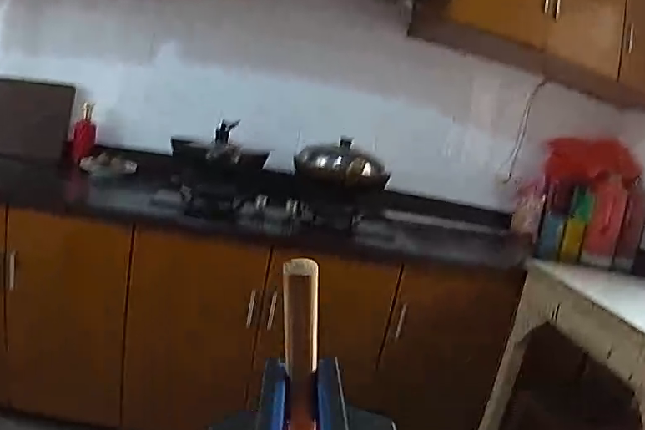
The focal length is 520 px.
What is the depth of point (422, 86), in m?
1.89
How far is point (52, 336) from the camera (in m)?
1.37
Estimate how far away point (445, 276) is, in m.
1.47
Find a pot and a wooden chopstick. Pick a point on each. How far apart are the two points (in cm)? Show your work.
Pot: at (344, 167), depth ≈ 155.2 cm
Wooden chopstick: at (302, 272), depth ≈ 10.8 cm
Offset in the image plane ≈ 27.1 cm
Depth offset = 155.2 - 10.8 = 144.4 cm
Distance = √(offset in the image plane² + depth offset²) = √(27.1² + 144.4²) = 146.9 cm
